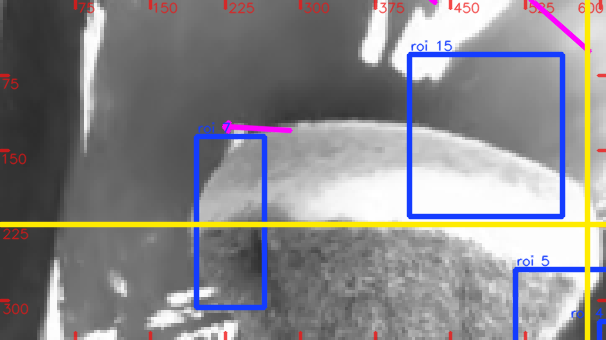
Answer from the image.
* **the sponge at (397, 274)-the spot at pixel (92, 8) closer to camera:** sponge at (397, 274)
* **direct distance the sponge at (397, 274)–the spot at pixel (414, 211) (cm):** 0.9
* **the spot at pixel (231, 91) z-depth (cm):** 19.5
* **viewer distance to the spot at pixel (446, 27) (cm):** 18.3
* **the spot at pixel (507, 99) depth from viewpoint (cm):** 18.7
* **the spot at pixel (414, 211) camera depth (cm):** 8.5
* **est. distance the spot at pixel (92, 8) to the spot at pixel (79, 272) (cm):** 8.5
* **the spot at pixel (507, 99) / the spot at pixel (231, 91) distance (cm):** 8.5
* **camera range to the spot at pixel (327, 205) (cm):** 8.8
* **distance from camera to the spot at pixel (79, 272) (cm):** 21.4
